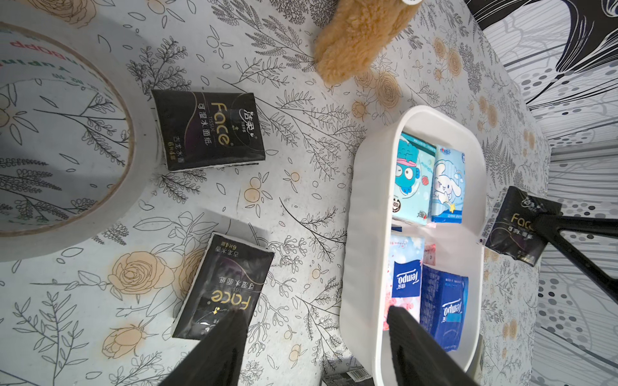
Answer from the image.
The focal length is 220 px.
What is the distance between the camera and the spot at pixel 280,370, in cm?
around 19.2 cm

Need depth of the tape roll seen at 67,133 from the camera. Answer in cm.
around 12.7 cm

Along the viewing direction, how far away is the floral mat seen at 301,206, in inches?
around 8.1 in

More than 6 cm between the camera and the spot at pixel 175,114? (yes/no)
yes

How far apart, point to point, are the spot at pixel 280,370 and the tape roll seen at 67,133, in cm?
around 22.2 cm

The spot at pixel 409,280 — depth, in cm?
around 18.6 cm

